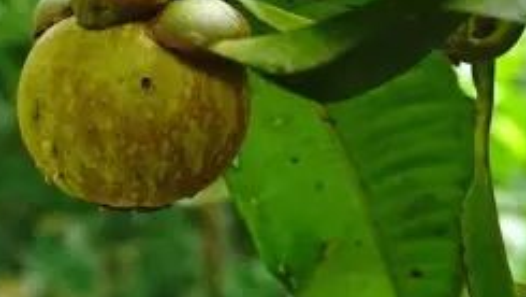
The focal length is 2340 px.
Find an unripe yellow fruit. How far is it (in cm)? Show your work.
Location: (129, 115)
Edge pixels: (20, 93), (241, 138)
Size in the image = √((241 − 20)² + (138 − 93)²) = 226 px
Actual size ≈ 5.5 cm
Depth = focal length × actual size / size in the image = 2340 × 5.5 / 226 = 56.9 cm
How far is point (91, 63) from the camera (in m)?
0.571
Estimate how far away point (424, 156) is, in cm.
66.7
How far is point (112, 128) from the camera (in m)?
0.566
